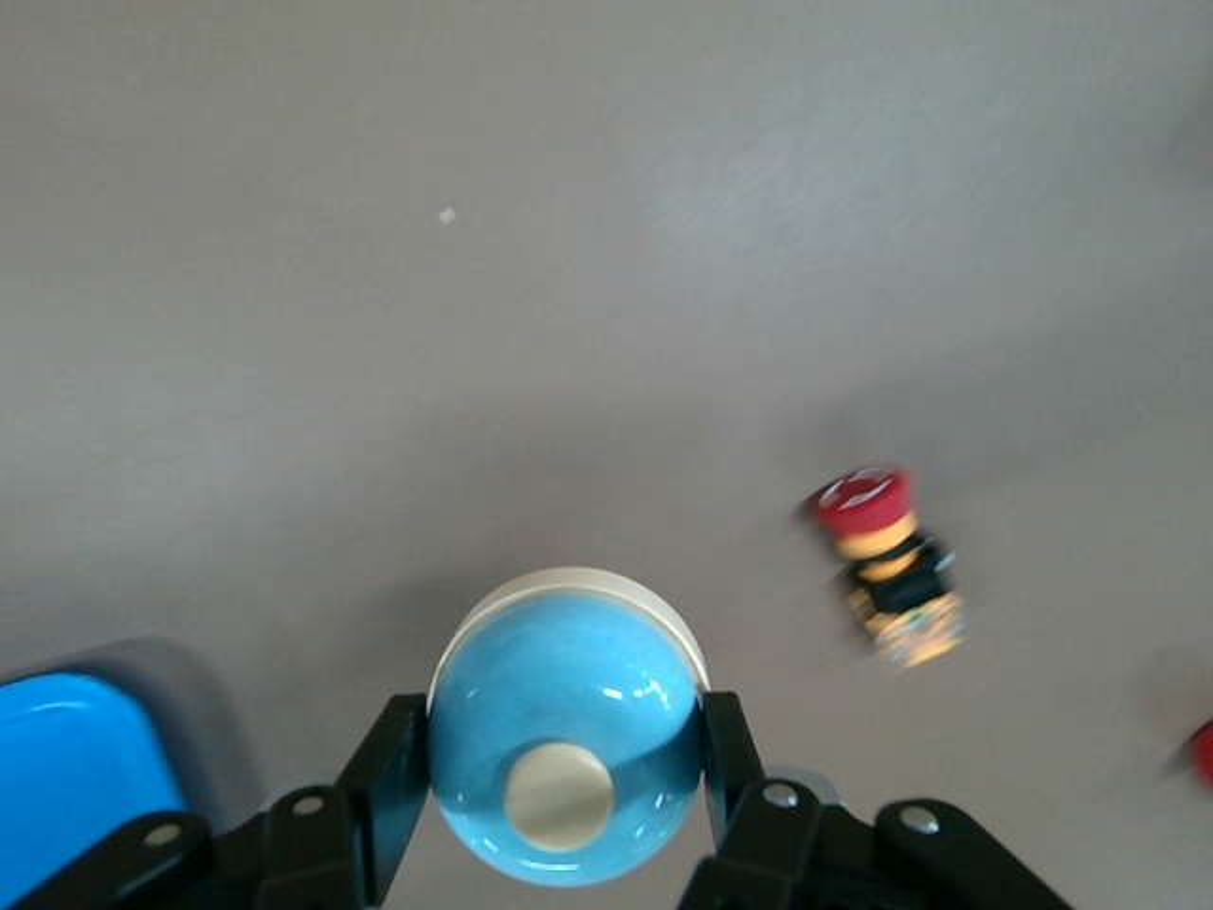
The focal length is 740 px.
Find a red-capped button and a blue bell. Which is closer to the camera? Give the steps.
Red-capped button: at (886, 554), depth ~ 29.5 cm
Blue bell: at (563, 757), depth ~ 13.1 cm
Compare the depths: 13.1 < 29.5
Closer: blue bell
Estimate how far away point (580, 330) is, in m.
0.31
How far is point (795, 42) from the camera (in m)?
0.29
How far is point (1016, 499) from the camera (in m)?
0.32
